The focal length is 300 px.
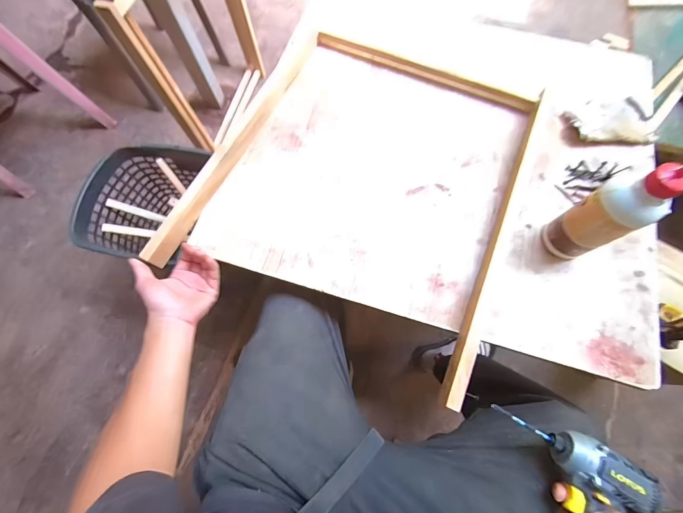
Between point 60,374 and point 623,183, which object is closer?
point 623,183

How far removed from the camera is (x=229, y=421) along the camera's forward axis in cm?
44.6

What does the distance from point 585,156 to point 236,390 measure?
0.73 meters

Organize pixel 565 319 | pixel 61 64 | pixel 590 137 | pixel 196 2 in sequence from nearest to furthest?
pixel 565 319
pixel 590 137
pixel 196 2
pixel 61 64

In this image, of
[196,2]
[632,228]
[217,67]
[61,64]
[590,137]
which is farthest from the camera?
[61,64]

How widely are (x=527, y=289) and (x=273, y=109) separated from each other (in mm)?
556

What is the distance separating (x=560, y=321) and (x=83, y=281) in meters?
1.40

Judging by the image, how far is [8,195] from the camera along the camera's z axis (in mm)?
1249

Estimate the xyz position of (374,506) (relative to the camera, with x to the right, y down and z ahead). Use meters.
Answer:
(0.043, 0.320, 0.388)

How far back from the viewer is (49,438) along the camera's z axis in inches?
36.50

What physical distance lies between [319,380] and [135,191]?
0.81m

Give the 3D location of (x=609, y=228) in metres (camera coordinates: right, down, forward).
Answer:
(0.349, -0.036, 0.394)

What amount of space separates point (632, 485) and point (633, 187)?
0.35 m

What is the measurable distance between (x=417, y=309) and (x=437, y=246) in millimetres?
112

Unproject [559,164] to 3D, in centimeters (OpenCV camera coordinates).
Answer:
(40.6, -17.2, 56.2)

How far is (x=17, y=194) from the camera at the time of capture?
47.80 inches

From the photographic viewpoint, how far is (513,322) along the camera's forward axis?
468mm

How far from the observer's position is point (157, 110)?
4.524ft

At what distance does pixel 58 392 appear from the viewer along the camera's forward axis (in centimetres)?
97.6

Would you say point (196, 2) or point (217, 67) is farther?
point (217, 67)

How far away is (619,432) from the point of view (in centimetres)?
94.1

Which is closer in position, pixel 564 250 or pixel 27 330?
pixel 564 250

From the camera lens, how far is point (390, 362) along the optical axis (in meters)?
1.00
